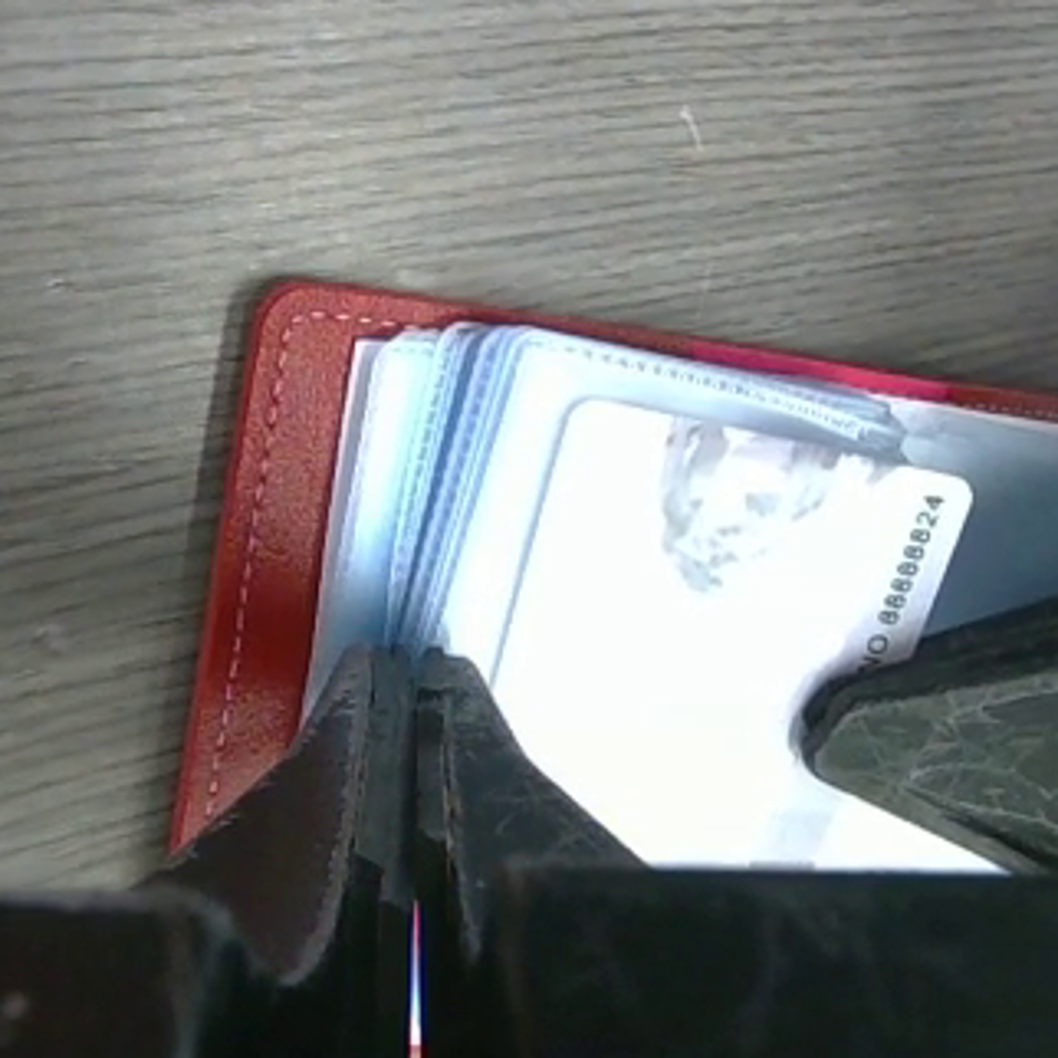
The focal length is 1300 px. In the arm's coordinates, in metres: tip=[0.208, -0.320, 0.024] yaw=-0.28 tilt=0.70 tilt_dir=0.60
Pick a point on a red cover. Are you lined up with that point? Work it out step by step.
Red cover: pixel (277, 501)
Where the gripper would land if lowered straight down: (362, 644)
Gap right in the picture ≈ -0.011 m
Gap up in the picture ≈ 0.022 m
Picture right, in the arm's axes = (cos(yaw), sin(yaw)) = (cos(-0.28), sin(-0.28)) = (0.961, -0.276)
Picture up, in the arm's axes = (-sin(yaw), cos(yaw)) = (0.276, 0.961)
Move = gap right × picture right + gap up × picture up = -0.011 × (0.961, -0.276) + 0.022 × (0.276, 0.961) = (-0.004, 0.024) m
Target = tip + move = (0.208, -0.320) + (-0.004, 0.024) = (0.204, -0.296) m
Distance to move = √((-0.004)² + 0.024²) = 0.024 m
Lined up (within 0.02 m)? 0.024 ≥ 0.02, so no
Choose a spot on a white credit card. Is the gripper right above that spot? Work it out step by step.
White credit card: pixel (714, 566)
Where the gripper would land if lowered straight down: (362, 644)
Gap right in the picture ≈ 0.038 m
Gap up in the picture ≈ 0.010 m
Picture right, in the arm's axes = (cos(yaw), sin(yaw)) = (cos(-0.28), sin(-0.28)) = (0.961, -0.276)
Picture up, in the arm's axes = (-sin(yaw), cos(yaw)) = (0.276, 0.961)
Move = gap right × picture right + gap up × picture up = 0.038 × (0.961, -0.276) + 0.010 × (0.276, 0.961) = (0.039, -0.001) m
Target = tip + move = (0.208, -0.320) + (0.039, -0.001) = (0.247, -0.321) m
Distance to move = √(0.039² + (-0.001)²) = 0.039 m
Lined up (within 0.02 m)? 0.039 ≥ 0.02, so no
